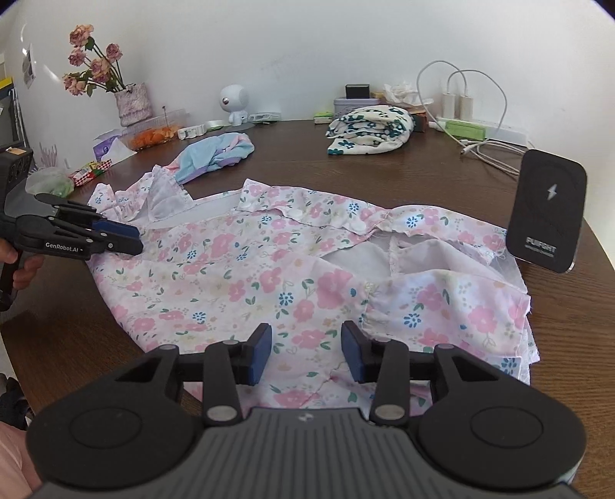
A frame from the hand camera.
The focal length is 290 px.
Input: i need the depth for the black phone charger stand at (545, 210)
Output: 0.156 m.
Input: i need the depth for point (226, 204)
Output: 0.328 m.
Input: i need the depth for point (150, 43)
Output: 0.705 m.
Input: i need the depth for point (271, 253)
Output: 0.226 m.
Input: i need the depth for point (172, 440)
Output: 0.044 m.
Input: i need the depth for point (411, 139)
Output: 0.486 m.
